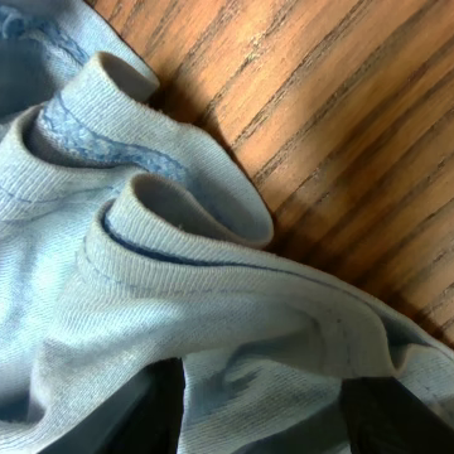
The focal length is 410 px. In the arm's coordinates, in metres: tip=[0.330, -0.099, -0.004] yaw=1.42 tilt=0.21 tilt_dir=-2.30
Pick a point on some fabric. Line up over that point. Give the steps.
Fabric: pixel (68, 221)
Spot straight below the gripper: (261, 375)
Gap right in the picture ≈ -0.044 m
Gap up in the picture ≈ 0.035 m
Picture right, in the arm's axes = (cos(yaw), sin(yaw)) = (cos(1.42), sin(1.42)) = (0.150, 0.989)
Picture up, in the arm's axes = (-sin(yaw), cos(yaw)) = (-0.989, 0.150)
Move = gap right * picture right + gap up * picture up = -0.044 * (0.150, 0.989) + 0.035 * (-0.989, 0.150) = (-0.041, -0.038) m
Goal = tip + move = (0.330, -0.099) + (-0.041, -0.038) = (0.289, -0.137) m
Distance to move = sqrt((-0.041)^2 + (-0.038)^2) = 0.056 m
Already lined up (within 0.02 m)? 0.056 >= 0.02, so no
